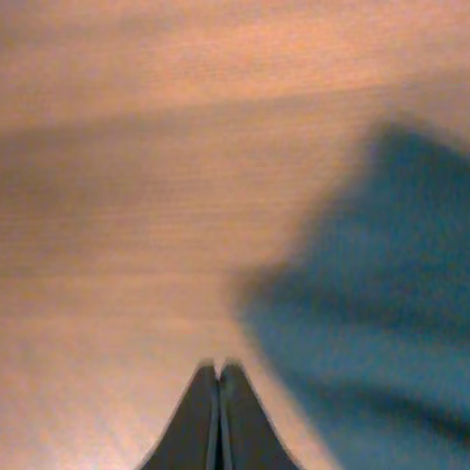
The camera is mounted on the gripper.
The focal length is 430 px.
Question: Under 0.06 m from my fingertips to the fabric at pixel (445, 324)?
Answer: no

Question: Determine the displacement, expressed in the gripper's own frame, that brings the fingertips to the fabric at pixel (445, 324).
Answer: right by 0.089 m, down by 0.034 m and forward by 0.065 m

